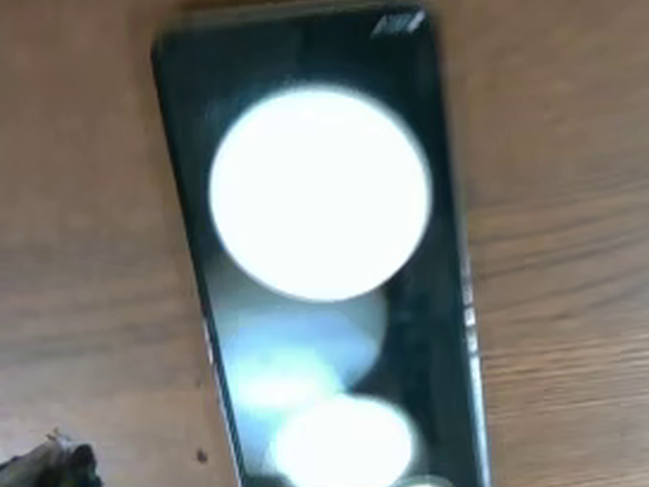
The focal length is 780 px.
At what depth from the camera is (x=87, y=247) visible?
0.743 ft

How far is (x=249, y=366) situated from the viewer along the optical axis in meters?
0.23

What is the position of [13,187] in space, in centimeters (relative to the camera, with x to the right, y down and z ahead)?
(-8.1, -1.5, 22.3)

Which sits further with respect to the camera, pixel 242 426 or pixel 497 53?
pixel 242 426

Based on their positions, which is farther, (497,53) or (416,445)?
(416,445)

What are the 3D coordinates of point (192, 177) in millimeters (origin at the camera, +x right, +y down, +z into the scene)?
(-34, -17, 214)

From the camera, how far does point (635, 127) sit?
208 millimetres

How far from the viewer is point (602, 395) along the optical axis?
22.9 centimetres

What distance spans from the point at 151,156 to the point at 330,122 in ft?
0.16

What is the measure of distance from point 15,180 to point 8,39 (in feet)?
0.12

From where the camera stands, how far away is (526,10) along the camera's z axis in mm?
202

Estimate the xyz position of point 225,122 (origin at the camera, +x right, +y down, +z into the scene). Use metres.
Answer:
(-0.025, -0.032, 0.209)

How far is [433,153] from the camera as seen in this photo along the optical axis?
208mm

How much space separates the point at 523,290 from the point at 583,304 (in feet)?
0.06

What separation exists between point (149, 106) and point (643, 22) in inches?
5.33

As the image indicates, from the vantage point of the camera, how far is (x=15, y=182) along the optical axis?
22.3 centimetres

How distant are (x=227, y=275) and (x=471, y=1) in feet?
0.33

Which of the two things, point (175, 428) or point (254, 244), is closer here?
point (254, 244)

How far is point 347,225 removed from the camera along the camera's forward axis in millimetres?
214

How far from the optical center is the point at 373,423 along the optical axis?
9.09 inches

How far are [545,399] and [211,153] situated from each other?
121 millimetres
